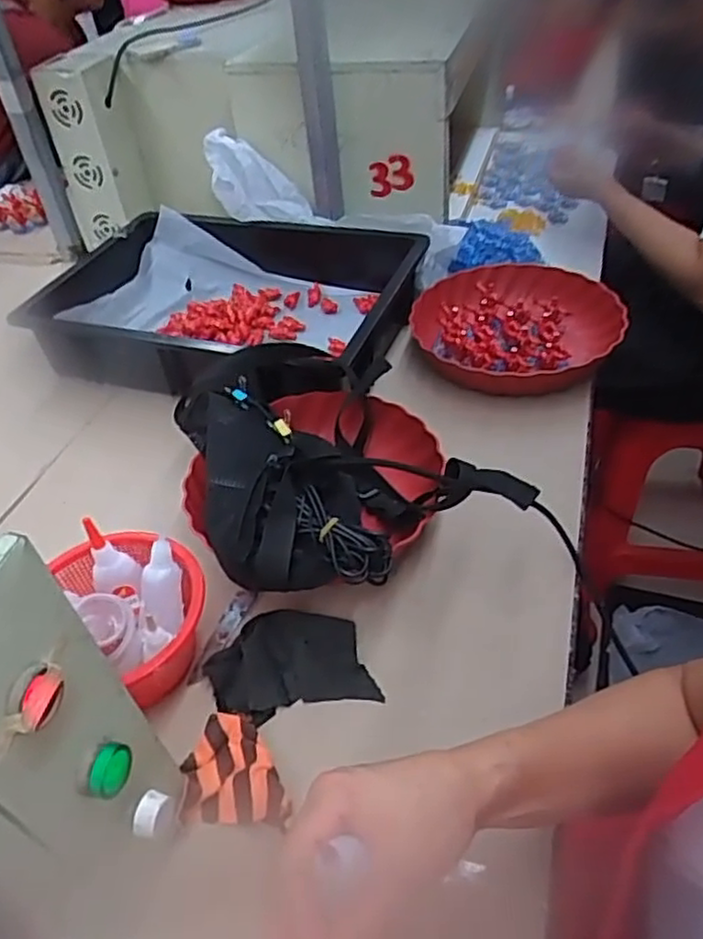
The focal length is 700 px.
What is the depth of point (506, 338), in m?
0.810
